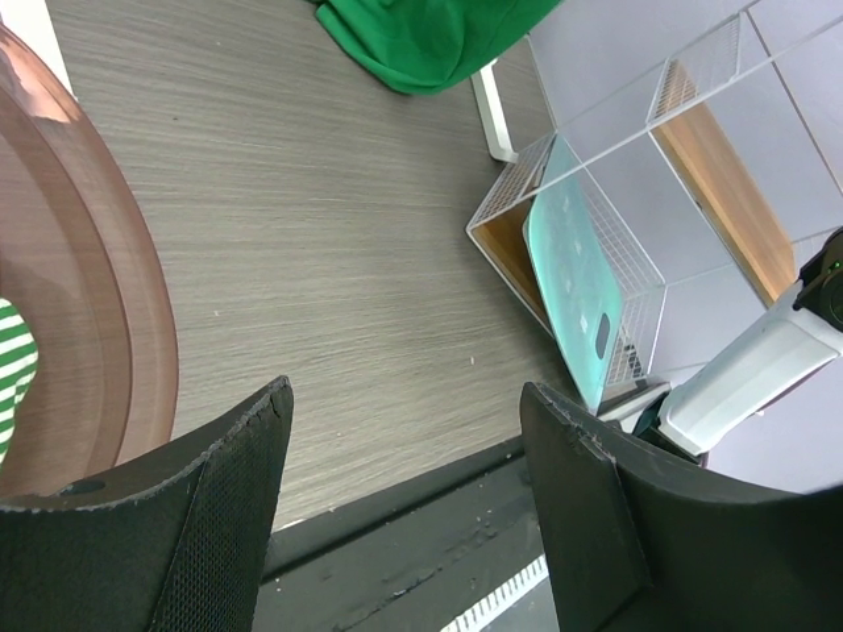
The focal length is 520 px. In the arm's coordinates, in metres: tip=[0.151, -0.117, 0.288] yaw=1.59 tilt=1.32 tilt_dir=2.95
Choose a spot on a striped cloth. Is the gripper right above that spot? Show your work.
Striped cloth: pixel (19, 352)
Going straight down, the gripper lands at: (156, 463)
Error right in the image ≈ -0.090 m
Error up in the image ≈ 0.037 m
Image right, in the arm's axes = (cos(yaw), sin(yaw)) = (cos(1.59), sin(1.59)) = (-0.019, 1.000)
Image up, in the arm's axes = (-sin(yaw), cos(yaw)) = (-1.000, -0.019)
Move = error right × image right + error up × image up = -0.090 × (-0.019, 1.000) + 0.037 × (-1.000, -0.019) = (-0.035, -0.091) m
Target = tip + move = (0.151, -0.117) + (-0.035, -0.091) = (0.116, -0.208) m
Distance to move = √((-0.035)² + (-0.091)²) = 0.097 m
Lined up (within 0.02 m)? 0.097 ≥ 0.02, so no
